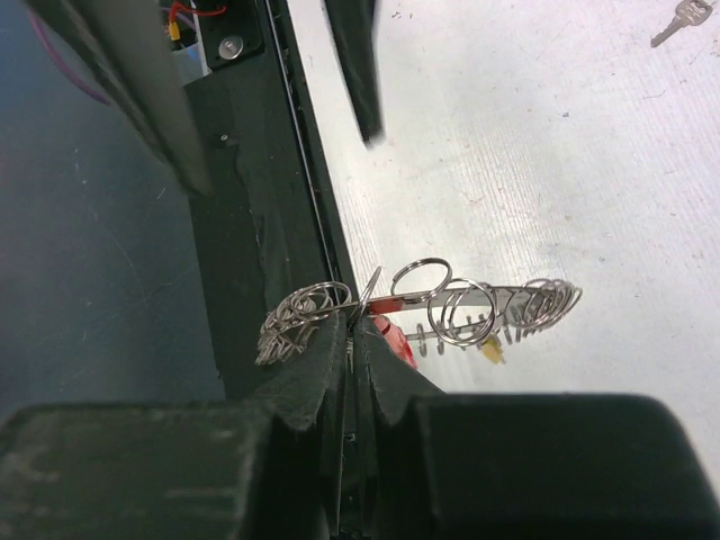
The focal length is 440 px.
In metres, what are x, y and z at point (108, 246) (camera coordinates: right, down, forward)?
(-0.282, -0.024, 0.499)

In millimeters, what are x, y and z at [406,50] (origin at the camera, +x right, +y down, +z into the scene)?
(49, -218, 439)

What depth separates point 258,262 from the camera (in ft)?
1.449

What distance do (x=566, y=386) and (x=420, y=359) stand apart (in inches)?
4.66

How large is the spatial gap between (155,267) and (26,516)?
48.9 centimetres

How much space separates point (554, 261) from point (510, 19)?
235 mm

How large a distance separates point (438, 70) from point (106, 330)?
1.448ft

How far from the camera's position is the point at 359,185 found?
0.428 m

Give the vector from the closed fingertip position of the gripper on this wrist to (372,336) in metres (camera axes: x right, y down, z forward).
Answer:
(0.007, -0.001, -0.032)

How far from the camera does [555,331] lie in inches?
14.14

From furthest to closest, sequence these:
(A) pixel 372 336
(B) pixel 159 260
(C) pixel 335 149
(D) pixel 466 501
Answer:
(B) pixel 159 260 > (C) pixel 335 149 > (A) pixel 372 336 > (D) pixel 466 501

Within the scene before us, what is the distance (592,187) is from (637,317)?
0.112m

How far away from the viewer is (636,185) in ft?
1.185

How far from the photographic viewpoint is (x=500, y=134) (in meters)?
0.399

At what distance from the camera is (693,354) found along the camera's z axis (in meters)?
0.331

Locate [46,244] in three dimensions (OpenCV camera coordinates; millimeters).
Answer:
(-373, -29, 526)

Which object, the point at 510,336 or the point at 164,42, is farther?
the point at 510,336

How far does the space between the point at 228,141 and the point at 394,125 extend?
17.9 centimetres

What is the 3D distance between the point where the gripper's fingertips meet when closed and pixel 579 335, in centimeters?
27.6

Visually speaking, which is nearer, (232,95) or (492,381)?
(492,381)

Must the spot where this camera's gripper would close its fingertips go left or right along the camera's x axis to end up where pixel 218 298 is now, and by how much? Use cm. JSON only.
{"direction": "left", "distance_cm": 13.7}

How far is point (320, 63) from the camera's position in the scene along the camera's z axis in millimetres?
464

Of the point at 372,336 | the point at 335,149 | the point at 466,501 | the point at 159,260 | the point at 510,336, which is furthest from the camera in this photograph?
the point at 159,260

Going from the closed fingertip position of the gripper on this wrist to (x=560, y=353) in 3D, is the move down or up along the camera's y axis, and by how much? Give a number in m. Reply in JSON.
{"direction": "down", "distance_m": 0.050}

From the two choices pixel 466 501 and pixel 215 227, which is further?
pixel 215 227

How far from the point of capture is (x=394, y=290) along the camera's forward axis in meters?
0.399

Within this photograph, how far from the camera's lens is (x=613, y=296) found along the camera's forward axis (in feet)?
1.155
